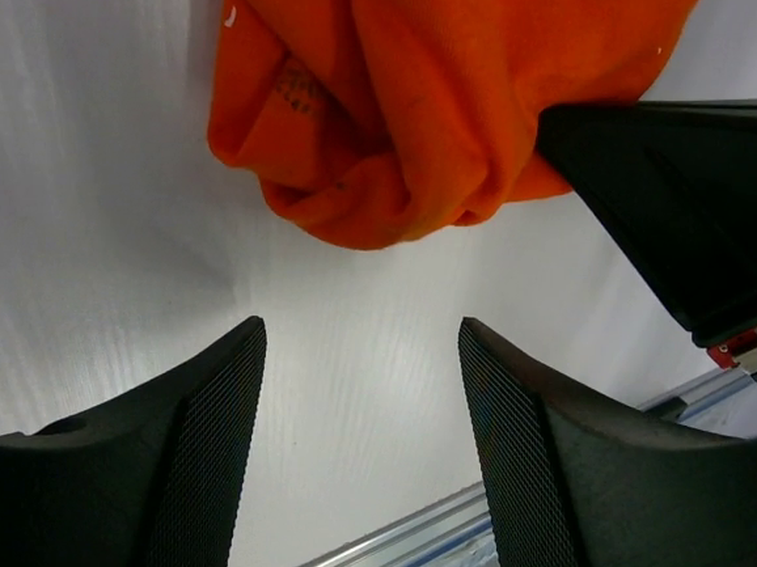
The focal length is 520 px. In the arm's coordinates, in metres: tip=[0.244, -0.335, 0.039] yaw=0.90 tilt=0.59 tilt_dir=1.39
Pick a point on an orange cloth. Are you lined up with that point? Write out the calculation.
Orange cloth: pixel (384, 81)
Spot straight below the gripper: (317, 285)
Offset right in the image ≈ 0.005 m
Offset up in the image ≈ 0.071 m
Image right, in the arm's axes = (cos(yaw), sin(yaw)) = (cos(0.90), sin(0.90)) = (0.622, 0.783)
Image up, in the arm's axes = (-sin(yaw), cos(yaw)) = (-0.783, 0.622)
Move = offset right · image right + offset up · image up = 0.005 · (0.622, 0.783) + 0.071 · (-0.783, 0.622) = (-0.052, 0.048) m
Target = tip + move = (0.244, -0.335) + (-0.052, 0.048) = (0.192, -0.287) m
Length of the move = √((-0.052)² + 0.048²) = 0.071 m
Lined up (within 0.02 m)? 0.071 ≥ 0.02, so no
